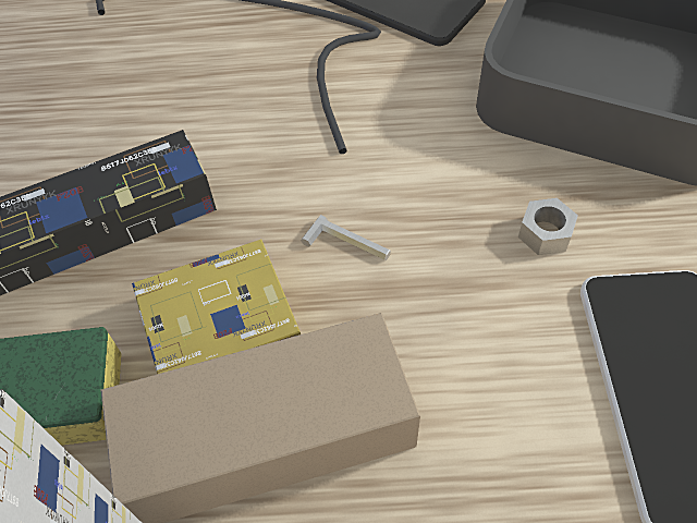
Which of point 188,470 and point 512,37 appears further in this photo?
point 512,37

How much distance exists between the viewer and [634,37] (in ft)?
1.934

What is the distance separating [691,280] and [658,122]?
10.5cm

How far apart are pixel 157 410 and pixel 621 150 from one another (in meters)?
0.352

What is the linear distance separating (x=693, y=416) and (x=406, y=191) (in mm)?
229

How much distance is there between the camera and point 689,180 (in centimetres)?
50.5

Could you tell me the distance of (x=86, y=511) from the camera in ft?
0.839

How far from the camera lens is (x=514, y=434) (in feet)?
1.358

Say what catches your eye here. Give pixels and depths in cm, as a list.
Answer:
- box (257,420): 37.4 cm
- hex key (343,235): 48.7 cm
- sponge (45,377): 40.7 cm
- nut (552,216): 48.8 cm

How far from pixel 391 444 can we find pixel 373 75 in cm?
30.8

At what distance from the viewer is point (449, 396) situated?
1.404 ft

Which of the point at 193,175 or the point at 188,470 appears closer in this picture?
the point at 188,470

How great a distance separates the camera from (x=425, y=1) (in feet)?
2.021

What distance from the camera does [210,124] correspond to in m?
0.557

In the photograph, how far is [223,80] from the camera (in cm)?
58.4

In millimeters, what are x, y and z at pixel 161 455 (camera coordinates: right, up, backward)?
(-93, -97, -365)

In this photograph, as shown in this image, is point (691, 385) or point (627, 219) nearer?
point (691, 385)

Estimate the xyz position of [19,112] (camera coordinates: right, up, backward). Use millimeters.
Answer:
(-258, 116, -571)
